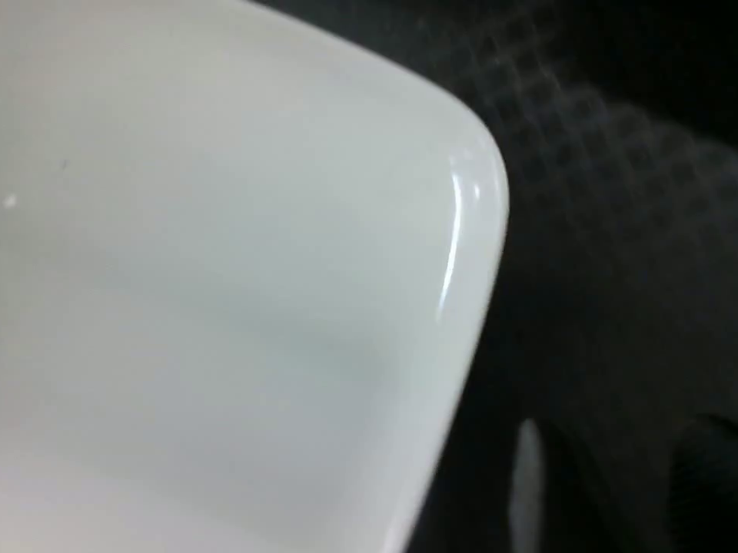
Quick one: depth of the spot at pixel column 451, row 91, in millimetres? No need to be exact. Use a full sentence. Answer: The spot at pixel column 451, row 91 sits 232 mm from the camera.
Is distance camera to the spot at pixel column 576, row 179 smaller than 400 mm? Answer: yep
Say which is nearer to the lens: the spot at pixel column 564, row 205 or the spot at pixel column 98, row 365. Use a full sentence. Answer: Measured from the camera, the closer of the spot at pixel column 564, row 205 and the spot at pixel column 98, row 365 is the spot at pixel column 564, row 205.
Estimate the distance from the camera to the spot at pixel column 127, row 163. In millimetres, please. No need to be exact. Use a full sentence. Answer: The range from the camera to the spot at pixel column 127, row 163 is 252 mm.
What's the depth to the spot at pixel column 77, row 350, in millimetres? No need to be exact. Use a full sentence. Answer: The scene depth at the spot at pixel column 77, row 350 is 264 mm.
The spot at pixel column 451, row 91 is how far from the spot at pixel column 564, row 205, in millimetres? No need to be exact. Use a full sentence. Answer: The distance from the spot at pixel column 564, row 205 to the spot at pixel column 451, row 91 is 53 mm.
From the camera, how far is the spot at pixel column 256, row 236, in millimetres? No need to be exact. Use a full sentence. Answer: From the viewpoint of this photo, the spot at pixel column 256, row 236 is 249 mm away.
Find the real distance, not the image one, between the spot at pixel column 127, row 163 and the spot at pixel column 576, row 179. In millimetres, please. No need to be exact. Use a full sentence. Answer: The spot at pixel column 576, row 179 lies at a distance from the spot at pixel column 127, row 163 of about 156 mm.
